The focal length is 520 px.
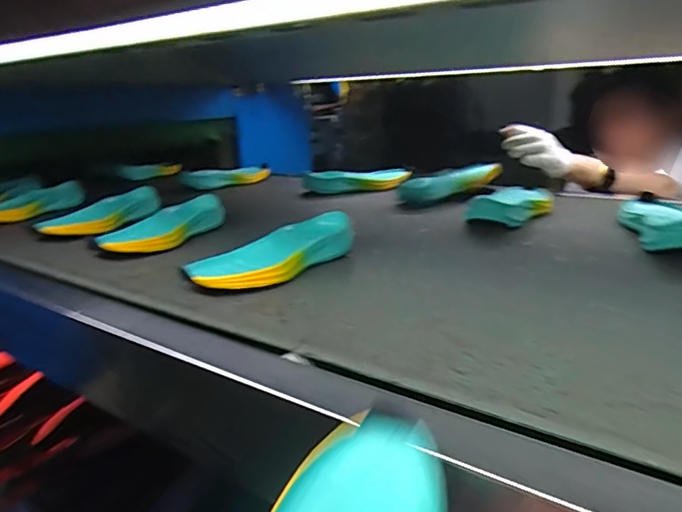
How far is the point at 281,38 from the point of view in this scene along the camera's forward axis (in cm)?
135.8

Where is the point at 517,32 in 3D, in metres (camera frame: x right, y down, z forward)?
(0.592, -0.746, 1.725)

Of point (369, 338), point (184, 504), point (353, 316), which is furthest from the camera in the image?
point (184, 504)

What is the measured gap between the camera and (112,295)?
1.747ft

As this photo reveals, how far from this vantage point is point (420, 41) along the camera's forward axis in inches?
67.57

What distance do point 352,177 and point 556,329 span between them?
2.412 ft

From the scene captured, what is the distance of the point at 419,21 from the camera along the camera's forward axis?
1.688 metres

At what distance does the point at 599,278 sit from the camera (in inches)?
21.53

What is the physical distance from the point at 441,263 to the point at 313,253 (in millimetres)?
148

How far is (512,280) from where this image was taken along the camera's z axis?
21.68 inches

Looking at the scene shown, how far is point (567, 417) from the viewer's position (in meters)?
0.310

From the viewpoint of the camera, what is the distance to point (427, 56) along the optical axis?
70.00 inches

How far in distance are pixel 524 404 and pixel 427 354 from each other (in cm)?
8.3

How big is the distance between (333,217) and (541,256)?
0.859ft

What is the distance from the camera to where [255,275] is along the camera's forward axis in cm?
52.5

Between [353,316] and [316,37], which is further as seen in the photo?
[316,37]

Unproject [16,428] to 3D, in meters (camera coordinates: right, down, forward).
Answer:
(-0.724, 0.385, 1.149)

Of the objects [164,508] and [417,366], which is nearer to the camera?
[417,366]

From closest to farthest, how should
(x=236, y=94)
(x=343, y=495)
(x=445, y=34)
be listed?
(x=343, y=495) < (x=236, y=94) < (x=445, y=34)

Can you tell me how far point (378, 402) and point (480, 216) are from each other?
50.5 centimetres

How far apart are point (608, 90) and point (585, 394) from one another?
4.010 feet

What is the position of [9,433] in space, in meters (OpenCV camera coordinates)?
(-0.733, 0.393, 1.141)

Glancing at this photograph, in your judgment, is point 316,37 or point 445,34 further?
point 445,34
